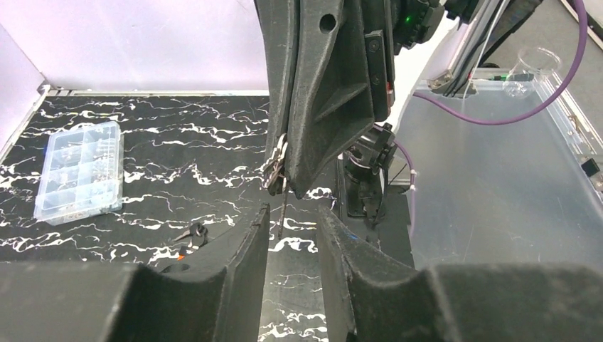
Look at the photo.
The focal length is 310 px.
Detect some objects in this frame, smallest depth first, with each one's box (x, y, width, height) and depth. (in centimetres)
clear plastic organizer box: [34, 122, 89, 103], 58.0 cm
clear plastic cup: [503, 47, 58, 51], 71.7 cm

